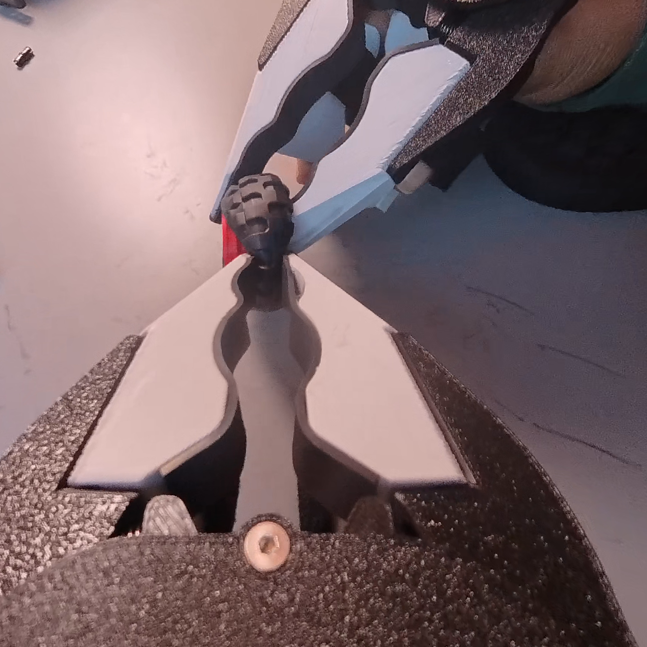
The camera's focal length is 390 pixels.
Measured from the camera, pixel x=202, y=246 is 20 centimeters away.
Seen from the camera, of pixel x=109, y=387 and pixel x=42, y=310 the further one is pixel x=42, y=310.
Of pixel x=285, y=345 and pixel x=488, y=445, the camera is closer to pixel x=488, y=445.
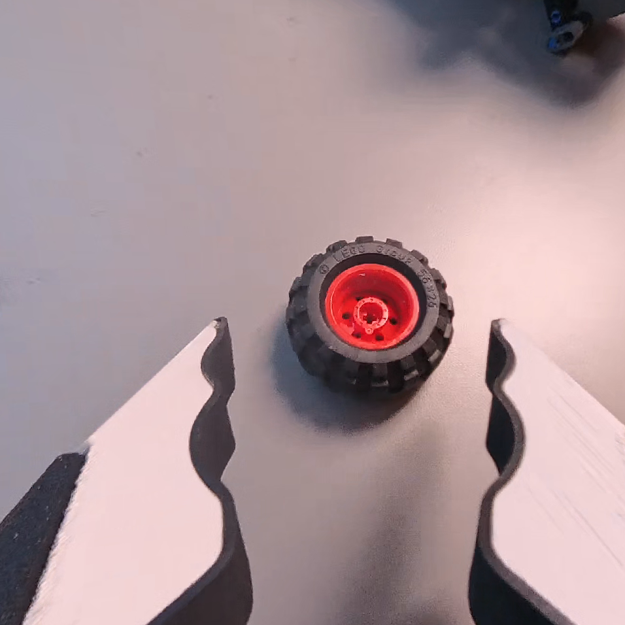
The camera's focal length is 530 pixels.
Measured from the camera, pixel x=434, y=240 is 21 centimeters away.
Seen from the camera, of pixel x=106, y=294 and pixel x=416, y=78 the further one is pixel x=416, y=78.
